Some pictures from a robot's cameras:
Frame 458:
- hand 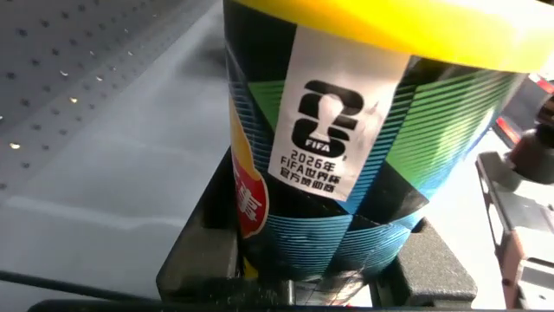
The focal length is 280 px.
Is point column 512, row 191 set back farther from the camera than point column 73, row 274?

yes

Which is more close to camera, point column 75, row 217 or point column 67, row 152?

Going with point column 75, row 217.

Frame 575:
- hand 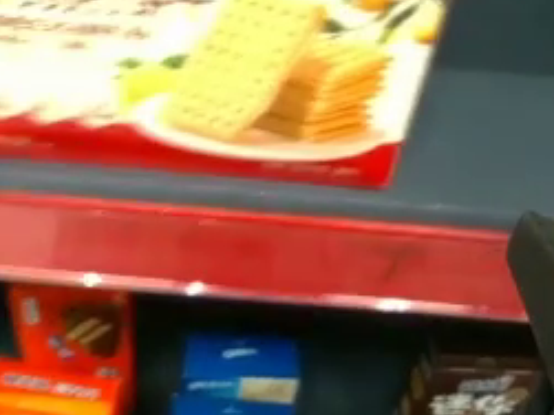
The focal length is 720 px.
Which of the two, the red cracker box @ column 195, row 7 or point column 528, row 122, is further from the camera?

It's point column 528, row 122.

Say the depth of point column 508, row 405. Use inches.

Approximately 25.2 inches.

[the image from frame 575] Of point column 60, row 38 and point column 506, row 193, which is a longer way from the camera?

Point column 506, row 193 is the more distant one.

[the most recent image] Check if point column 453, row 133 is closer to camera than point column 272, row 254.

no

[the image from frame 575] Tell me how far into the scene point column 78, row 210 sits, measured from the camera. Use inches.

Approximately 12.2 inches.

